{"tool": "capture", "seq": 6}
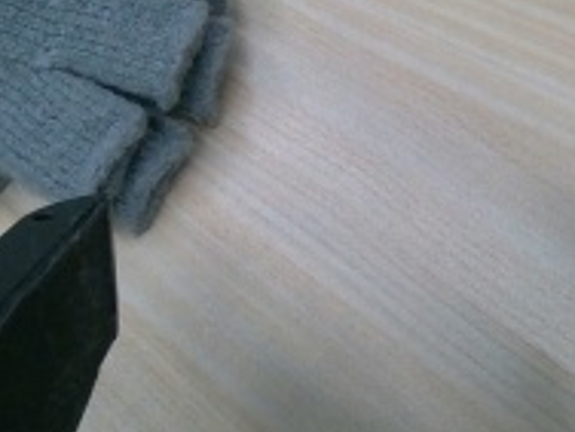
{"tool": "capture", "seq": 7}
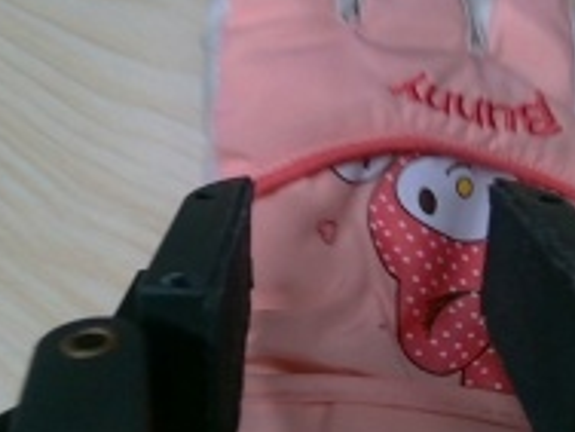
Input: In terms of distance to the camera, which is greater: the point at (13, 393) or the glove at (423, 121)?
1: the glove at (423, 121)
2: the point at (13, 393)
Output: 2: the point at (13, 393)
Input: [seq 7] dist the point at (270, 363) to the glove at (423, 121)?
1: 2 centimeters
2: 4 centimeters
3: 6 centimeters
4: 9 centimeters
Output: 3: 6 centimeters
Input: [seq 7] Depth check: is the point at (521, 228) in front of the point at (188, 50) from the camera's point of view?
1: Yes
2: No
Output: 1: Yes
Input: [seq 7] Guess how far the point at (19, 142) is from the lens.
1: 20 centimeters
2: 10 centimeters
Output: 1: 20 centimeters
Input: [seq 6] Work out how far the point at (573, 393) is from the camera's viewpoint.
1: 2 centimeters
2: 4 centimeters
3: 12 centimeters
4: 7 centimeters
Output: 3: 12 centimeters
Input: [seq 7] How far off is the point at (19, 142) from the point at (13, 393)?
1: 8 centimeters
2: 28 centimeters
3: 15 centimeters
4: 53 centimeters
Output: 1: 8 centimeters
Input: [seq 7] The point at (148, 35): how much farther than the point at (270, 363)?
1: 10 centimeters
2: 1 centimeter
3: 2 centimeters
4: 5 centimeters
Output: 1: 10 centimeters
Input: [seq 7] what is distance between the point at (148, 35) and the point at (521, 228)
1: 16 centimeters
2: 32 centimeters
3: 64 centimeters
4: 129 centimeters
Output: 1: 16 centimeters
